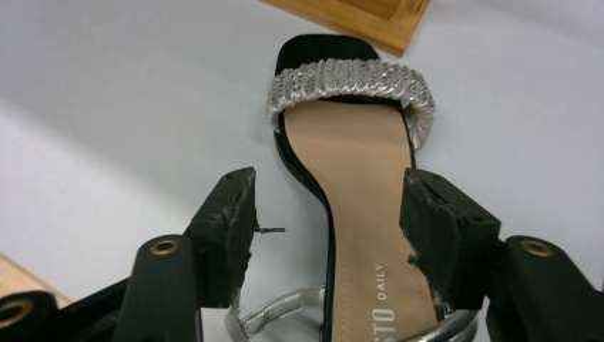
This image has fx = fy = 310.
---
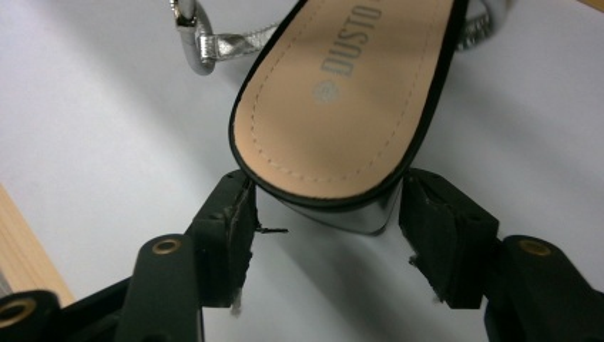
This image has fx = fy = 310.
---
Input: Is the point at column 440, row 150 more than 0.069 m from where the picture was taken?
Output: yes
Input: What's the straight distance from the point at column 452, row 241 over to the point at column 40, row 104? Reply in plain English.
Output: Somewhere around 0.21 m.
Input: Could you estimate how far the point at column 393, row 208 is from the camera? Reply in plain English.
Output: The camera is 0.12 m from the point at column 393, row 208.
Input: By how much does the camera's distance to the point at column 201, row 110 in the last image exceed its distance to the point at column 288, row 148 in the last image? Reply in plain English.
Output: 0.06 m behind.
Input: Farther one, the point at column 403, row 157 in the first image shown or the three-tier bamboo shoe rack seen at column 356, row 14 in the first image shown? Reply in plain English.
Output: The three-tier bamboo shoe rack seen at column 356, row 14 in the first image shown is more distant.
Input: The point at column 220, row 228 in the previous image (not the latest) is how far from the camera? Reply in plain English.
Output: That's 0.07 m.
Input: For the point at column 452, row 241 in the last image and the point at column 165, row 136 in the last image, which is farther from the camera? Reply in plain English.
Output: The point at column 165, row 136 in the last image is farther.
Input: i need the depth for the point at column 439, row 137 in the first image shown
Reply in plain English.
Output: I'd estimate 0.21 m.
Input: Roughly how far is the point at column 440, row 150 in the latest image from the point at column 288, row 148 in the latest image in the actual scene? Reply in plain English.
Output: Approximately 0.07 m.
